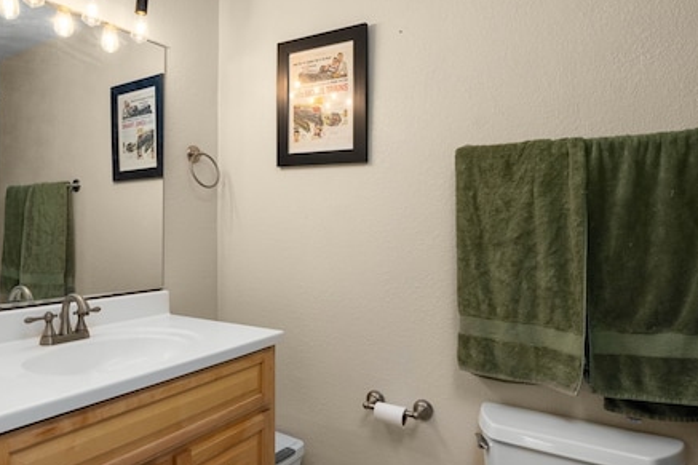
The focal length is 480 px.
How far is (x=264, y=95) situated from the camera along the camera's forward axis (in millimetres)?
1941

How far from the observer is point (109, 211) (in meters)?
1.60

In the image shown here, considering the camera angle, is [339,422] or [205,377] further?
[339,422]

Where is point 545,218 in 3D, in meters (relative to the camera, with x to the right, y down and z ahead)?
(0.54, -0.04, 1.43)

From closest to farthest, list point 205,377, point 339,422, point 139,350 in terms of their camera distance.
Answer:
1. point 205,377
2. point 139,350
3. point 339,422

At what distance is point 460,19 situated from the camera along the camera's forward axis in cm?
161

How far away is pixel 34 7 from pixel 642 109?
1789mm

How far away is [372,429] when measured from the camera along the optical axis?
175 cm

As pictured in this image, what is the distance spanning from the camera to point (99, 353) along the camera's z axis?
1360 mm

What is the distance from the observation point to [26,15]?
1335mm

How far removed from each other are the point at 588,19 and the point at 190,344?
1478 mm

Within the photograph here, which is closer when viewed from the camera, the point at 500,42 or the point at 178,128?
the point at 500,42

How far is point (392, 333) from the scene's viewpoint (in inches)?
67.8

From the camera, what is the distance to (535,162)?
1450 millimetres

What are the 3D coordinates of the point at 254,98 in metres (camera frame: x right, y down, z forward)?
(-0.40, -0.56, 1.96)

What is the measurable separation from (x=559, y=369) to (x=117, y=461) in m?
1.14

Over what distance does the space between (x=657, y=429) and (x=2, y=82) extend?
206cm

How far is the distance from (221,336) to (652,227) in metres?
1.21

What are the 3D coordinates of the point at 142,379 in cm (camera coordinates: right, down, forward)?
(-46, 33, 102)

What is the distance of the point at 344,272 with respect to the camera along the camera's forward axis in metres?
1.80

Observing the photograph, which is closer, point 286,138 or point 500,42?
point 500,42

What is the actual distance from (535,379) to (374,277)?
59 cm

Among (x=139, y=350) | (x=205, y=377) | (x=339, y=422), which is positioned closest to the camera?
(x=205, y=377)
